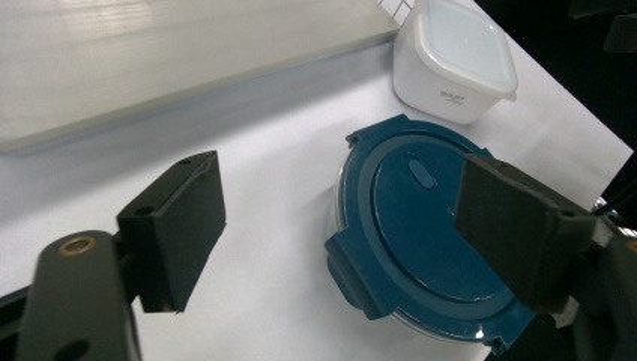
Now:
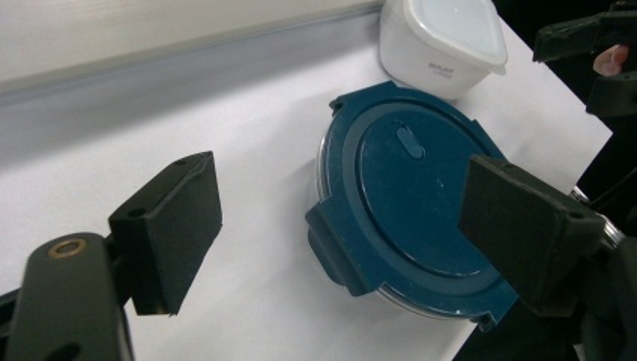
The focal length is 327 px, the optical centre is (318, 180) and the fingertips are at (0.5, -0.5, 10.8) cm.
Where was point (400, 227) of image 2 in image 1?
[413, 255]
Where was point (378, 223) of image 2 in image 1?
[392, 252]
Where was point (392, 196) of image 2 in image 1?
[405, 225]
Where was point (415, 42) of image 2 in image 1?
[426, 72]
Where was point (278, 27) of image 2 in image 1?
[297, 62]
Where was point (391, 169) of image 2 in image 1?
[403, 199]
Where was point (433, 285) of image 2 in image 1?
[445, 309]
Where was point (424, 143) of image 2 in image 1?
[435, 173]
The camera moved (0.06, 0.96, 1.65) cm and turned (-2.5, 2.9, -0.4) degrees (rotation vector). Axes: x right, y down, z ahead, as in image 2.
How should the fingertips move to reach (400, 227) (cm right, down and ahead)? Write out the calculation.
In image 1: (413, 255)
Lens distortion: small
Without the rotation = (413, 255) rotated by (2.5, -2.9, 0.4) degrees = (394, 240)
Shift in y = 240 − 227 = 13 px
Pixels from centre = 240 − 180 = 60 px
Depth = (focal length × move down − pixels from centre × move ahead) ÷ shift = (327 × 0.96 − 60 × 1.65) ÷ 13 = (313.92 − 99) ÷ 13 = 214.92 ÷ 13 = 16.5 cm
Right of the camera = (x − centre x) × depth ÷ focal length = (400 − 318) × 16.5 ÷ 327 = 4.1 cm
Down from the camera = (y − centre y) × depth ÷ focal length = (227 − 180) × 16.5 ÷ 327 = 2.4 cm
Offset = (right, down, depth) − fingertips = (4.1, 2.4, 16.5) − (0.5, -0.5, 10.8) = (3.6, 2.9, 5.7) cm
Between the fingers? no
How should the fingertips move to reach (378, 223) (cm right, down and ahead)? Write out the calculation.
In image 1: (392, 252)
Lens distortion: small
Without the rotation = (392, 252) rotated by (2.5, -2.9, 0.4) degrees = (374, 237)
Shift in y = 237 − 223 = 14 px
Pixels from centre = 237 − 180 = 57 px
Depth = (focal length × move down − pixels from centre × move ahead) ÷ shift = (327 × 0.96 − 57 × 1.65) ÷ 14 = (313.92 − 94.05) ÷ 14 = 219.87 ÷ 14 = 15.7 cm
Right of the camera = (x − centre x) × depth ÷ focal length = (378 − 318) × 15.7 ÷ 327 = 2.9 cm
Down from the camera = (y − centre y) × depth ÷ focal length = (223 − 180) × 15.7 ÷ 327 = 2.1 cm
Offset = (right, down, depth) − fingertips = (2.9, 2.1, 15.7) − (0.5, -0.5, 10.8) = (2.4, 2.6, 4.9) cm
Between the fingers? no
